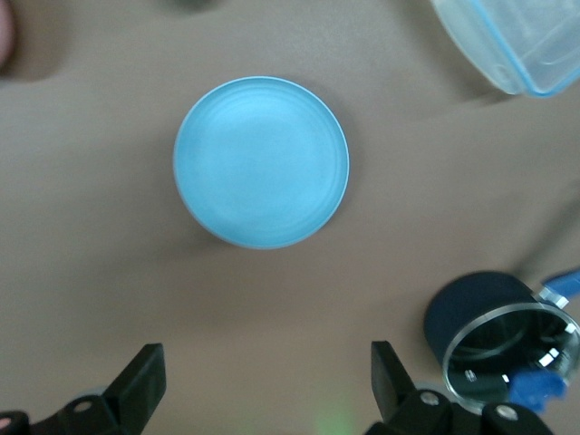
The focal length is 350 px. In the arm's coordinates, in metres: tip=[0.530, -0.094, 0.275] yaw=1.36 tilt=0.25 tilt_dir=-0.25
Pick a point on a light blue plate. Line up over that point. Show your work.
Light blue plate: pixel (260, 158)
Where the gripper would land: (282, 185)
Offset right in the picture ≈ -0.025 m
Offset up in the picture ≈ 0.034 m
Picture right, in the arm's axes = (cos(yaw), sin(yaw)) = (cos(1.36), sin(1.36)) = (0.209, 0.978)
Picture up, in the arm's axes = (-sin(yaw), cos(yaw)) = (-0.978, 0.209)
Move = offset right × picture right + offset up × picture up = -0.025 × (0.209, 0.978) + 0.034 × (-0.978, 0.209) = (-0.038, -0.017) m
New position = tip + move = (0.530, -0.094) + (-0.038, -0.017) = (0.492, -0.111) m
Distance to move = √((-0.038)² + (-0.017)²) = 0.042 m
Lined up before moving (within 0.02 m)? 0.042 ≥ 0.02, so no
